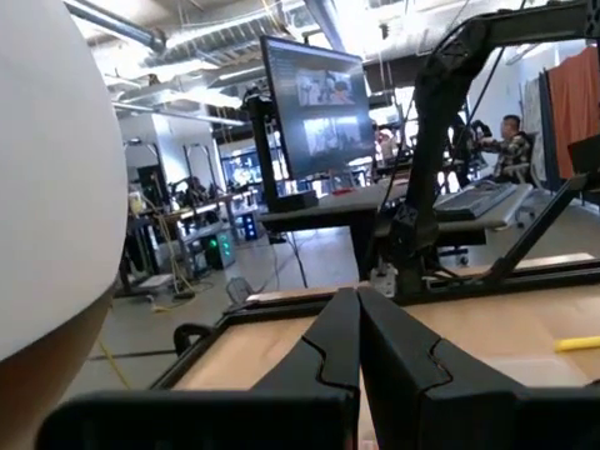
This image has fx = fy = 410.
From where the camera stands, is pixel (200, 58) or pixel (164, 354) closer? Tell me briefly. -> Between pixel (200, 58) and pixel (164, 354), the one more in the foreground is pixel (164, 354).
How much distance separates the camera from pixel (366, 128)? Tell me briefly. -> The distance from the camera to pixel (366, 128) is 5.6 feet.
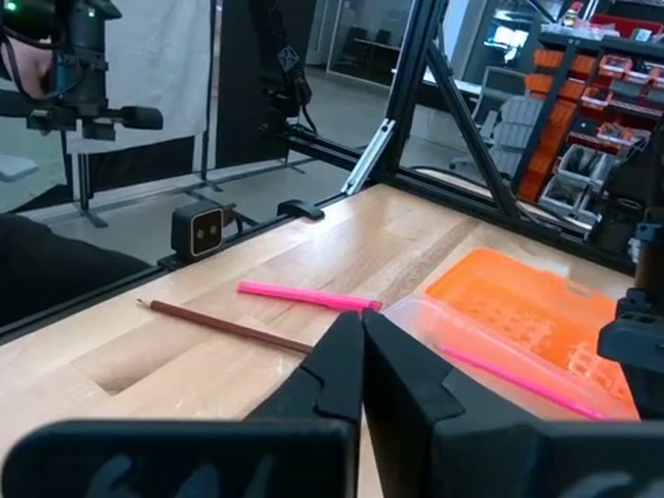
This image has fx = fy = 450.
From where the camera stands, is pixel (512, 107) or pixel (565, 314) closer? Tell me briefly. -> Between pixel (512, 107) and pixel (565, 314), the one more in the foreground is pixel (565, 314).
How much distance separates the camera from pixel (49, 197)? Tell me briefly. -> The distance from the camera to pixel (49, 197) is 6.5 feet.
